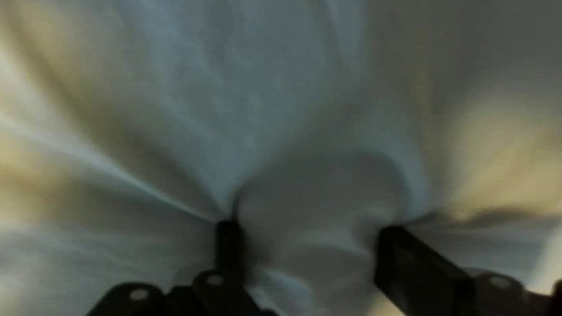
* **range to the spot at pixel (259, 174):** 14.7 cm
* **the spot at pixel (60, 239) depth value:** 14.1 cm
* **depth of the spot at pixel (31, 273):** 14.3 cm
* **real distance the spot at pixel (324, 224) to the spot at pixel (31, 273):** 9.1 cm
* **point-to-point distance the spot at pixel (344, 284)–the spot at pixel (60, 239):** 8.7 cm
* **the spot at pixel (436, 200) depth estimate:** 15.6 cm
